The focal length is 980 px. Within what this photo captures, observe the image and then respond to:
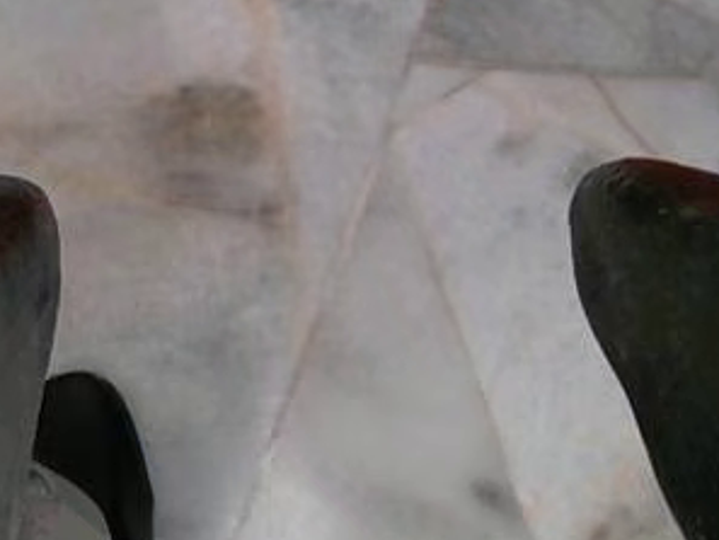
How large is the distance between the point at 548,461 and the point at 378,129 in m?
0.244

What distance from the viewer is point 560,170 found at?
0.694 m

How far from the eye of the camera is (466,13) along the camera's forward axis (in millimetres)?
693

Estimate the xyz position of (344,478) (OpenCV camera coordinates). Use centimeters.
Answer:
(-1.1, 13.5, 65.6)

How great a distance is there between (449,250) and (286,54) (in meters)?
0.174

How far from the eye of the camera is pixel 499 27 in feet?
2.284

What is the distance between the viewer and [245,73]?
0.668 metres

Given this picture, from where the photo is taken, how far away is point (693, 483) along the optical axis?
8.6 centimetres

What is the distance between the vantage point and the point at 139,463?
63.3 cm

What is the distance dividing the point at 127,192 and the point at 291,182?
0.113 m

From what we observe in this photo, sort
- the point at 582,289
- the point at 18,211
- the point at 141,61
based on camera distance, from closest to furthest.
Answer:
1. the point at 18,211
2. the point at 582,289
3. the point at 141,61

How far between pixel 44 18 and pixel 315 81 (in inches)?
7.75

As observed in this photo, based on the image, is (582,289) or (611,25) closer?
(582,289)

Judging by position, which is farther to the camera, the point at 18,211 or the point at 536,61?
the point at 536,61

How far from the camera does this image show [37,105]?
2.127 feet

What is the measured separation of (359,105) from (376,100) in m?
0.012

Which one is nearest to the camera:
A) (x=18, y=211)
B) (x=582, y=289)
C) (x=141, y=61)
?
(x=18, y=211)

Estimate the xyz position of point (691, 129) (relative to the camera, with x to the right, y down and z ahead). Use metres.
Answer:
(0.228, -0.099, 0.713)

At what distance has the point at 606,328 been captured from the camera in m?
0.102

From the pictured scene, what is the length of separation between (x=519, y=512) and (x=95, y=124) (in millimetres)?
380

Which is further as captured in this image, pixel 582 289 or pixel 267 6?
pixel 267 6

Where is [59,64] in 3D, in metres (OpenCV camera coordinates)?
(-0.209, -0.143, 0.653)

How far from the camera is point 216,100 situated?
66.4cm
